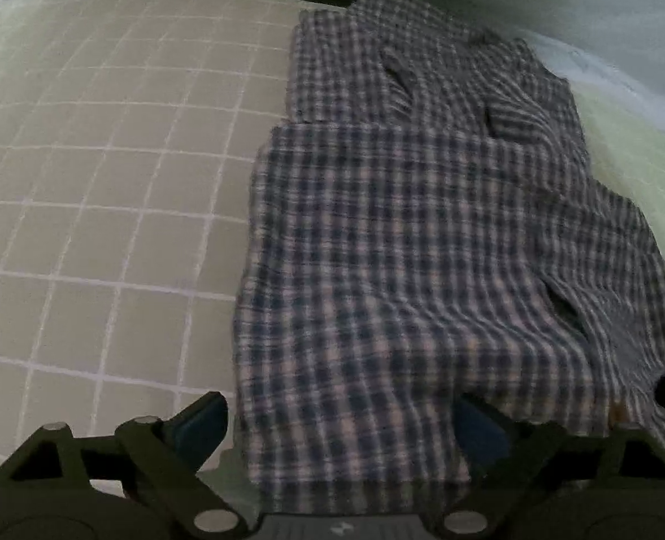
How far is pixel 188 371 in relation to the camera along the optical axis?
0.558ft

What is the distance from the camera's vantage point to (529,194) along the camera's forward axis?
20.7cm

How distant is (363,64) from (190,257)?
168 millimetres

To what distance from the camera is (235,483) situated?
14.5 centimetres

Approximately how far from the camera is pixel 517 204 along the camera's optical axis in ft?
0.666

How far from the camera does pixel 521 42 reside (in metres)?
0.323

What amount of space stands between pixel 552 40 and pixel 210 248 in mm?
461

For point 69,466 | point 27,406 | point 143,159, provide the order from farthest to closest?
point 143,159 > point 27,406 > point 69,466

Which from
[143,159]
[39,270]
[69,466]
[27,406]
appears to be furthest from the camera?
[143,159]

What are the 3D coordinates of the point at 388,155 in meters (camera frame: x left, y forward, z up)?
(-0.028, 0.208, 0.059)

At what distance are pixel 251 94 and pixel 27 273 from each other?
18.0 centimetres

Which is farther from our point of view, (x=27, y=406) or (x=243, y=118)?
(x=243, y=118)

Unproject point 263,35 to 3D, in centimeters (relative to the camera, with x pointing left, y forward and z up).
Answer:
(5.8, 30.5, 19.4)

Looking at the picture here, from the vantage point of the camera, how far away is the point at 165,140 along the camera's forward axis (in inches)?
9.10

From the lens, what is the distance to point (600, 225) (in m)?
0.210

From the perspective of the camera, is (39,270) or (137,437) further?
(39,270)

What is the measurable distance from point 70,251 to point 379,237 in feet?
0.512

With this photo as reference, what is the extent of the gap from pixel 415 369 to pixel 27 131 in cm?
27.8

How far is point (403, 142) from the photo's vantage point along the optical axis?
0.688ft

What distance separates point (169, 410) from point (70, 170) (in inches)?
6.04

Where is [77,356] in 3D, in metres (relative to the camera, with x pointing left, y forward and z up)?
(0.115, 0.161, -0.038)

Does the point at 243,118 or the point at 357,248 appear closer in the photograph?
the point at 357,248

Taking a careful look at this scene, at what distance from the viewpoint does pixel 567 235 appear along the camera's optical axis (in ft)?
0.689
